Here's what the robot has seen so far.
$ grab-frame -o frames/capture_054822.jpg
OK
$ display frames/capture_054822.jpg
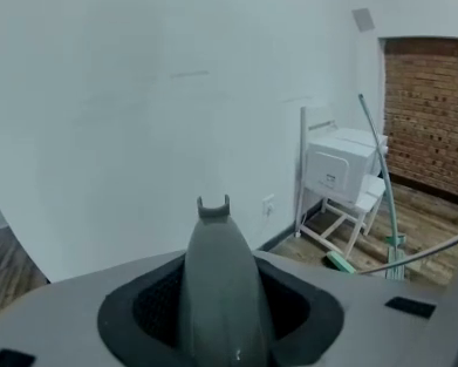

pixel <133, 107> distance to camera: 43.7cm
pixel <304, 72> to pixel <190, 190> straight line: 82.1cm
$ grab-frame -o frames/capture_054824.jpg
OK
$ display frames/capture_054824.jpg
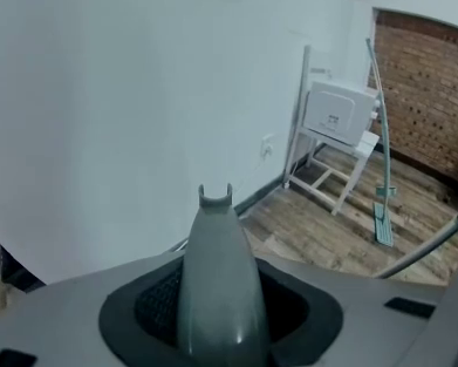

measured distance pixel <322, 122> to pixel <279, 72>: 32.8cm
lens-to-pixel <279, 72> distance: 65.1cm
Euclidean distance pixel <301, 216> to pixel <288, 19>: 98.1cm
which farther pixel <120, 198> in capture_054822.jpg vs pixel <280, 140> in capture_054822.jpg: pixel <280, 140> in capture_054822.jpg
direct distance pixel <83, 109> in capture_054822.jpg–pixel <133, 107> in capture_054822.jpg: 13.9cm
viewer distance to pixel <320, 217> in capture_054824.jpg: 98.2cm
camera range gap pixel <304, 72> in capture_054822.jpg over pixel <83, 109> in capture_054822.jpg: 42.5cm
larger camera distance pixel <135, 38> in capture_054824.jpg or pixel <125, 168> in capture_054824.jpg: pixel <125, 168> in capture_054824.jpg
